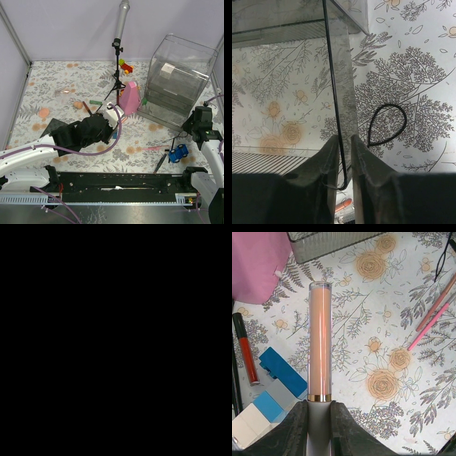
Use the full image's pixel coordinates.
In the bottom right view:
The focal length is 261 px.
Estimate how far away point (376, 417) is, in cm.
33.5
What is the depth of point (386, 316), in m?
0.357
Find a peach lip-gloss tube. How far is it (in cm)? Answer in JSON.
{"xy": [319, 336], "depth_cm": 14.3}
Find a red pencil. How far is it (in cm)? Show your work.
Location: (245, 351)
Edge pixels: (236, 313), (255, 383)
Apparent size = √((255 - 236)² + (383 - 313)²) = 73 px
Physical size ≈ 10.1 cm
Depth = focal length · physical size / apparent size = 261 · 10.1 / 73 = 36.1 cm
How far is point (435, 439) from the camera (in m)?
0.327
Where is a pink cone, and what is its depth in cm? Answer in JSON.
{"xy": [241, 258], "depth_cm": 28.7}
